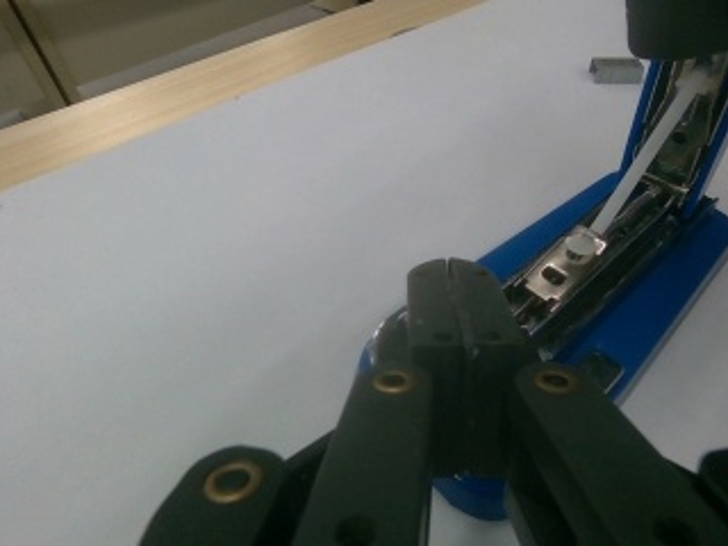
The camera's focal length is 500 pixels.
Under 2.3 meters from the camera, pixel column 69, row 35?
yes
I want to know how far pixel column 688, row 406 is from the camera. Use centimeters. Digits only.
12.6
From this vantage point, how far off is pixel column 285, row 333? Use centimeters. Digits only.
15.2
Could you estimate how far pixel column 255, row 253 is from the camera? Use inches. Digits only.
6.9
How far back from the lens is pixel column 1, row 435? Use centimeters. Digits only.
13.6
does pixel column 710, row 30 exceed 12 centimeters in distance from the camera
no
